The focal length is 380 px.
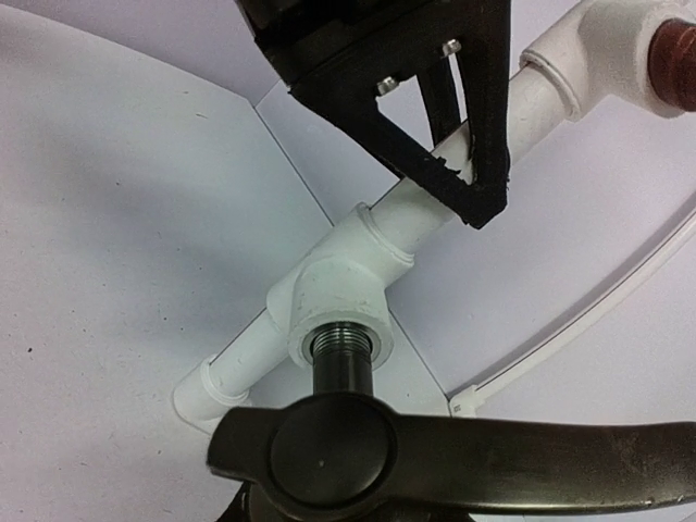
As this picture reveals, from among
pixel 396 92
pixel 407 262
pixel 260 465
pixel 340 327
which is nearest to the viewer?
pixel 260 465

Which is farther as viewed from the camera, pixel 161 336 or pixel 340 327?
pixel 161 336

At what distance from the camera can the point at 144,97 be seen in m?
0.419

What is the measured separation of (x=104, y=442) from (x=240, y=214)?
0.998ft

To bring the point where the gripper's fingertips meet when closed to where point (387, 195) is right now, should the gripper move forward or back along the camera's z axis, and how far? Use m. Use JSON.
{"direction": "forward", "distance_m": 0.046}

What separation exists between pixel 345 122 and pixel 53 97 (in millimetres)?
378

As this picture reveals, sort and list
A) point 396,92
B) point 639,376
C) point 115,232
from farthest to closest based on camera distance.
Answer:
1. point 396,92
2. point 639,376
3. point 115,232

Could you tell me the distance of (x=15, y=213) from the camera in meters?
0.193

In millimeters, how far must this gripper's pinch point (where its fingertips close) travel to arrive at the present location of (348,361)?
29

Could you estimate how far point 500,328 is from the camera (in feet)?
1.724

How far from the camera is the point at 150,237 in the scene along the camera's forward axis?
11.43 inches

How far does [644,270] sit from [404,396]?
375 millimetres

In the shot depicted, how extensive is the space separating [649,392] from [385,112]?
0.638 m

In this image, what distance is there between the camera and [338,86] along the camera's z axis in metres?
0.085

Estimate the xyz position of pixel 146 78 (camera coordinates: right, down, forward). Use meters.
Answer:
(-0.284, -0.268, 0.455)

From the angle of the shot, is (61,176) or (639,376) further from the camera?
(639,376)

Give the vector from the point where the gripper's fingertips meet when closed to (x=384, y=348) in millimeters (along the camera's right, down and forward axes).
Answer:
(13, -21, 35)

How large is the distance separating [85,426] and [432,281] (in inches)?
20.26

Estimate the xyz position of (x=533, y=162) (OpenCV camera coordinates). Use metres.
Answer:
(0.295, -0.151, 0.507)

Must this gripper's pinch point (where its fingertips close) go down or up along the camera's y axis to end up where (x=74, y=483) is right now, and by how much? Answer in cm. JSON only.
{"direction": "down", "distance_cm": 6.1}

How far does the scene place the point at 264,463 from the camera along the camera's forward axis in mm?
61

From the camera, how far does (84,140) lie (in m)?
0.289

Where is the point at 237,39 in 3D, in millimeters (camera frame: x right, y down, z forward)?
(-197, -427, 617)

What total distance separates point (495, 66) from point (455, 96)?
0.047 meters

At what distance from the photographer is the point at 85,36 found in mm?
391

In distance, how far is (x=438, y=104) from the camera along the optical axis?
0.136m
